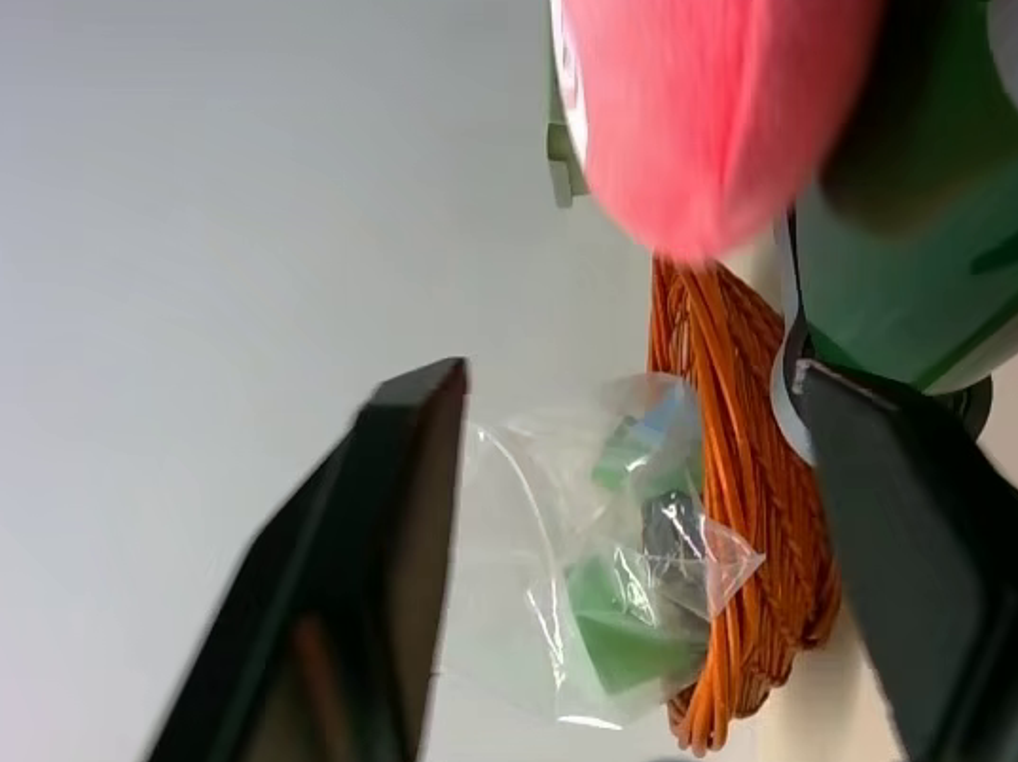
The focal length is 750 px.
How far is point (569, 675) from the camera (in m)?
0.349
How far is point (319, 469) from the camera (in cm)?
7.8
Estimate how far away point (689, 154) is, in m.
0.097
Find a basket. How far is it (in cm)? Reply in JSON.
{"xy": [730, 433], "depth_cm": 29.9}
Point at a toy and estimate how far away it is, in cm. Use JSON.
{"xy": [711, 52], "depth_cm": 8.8}
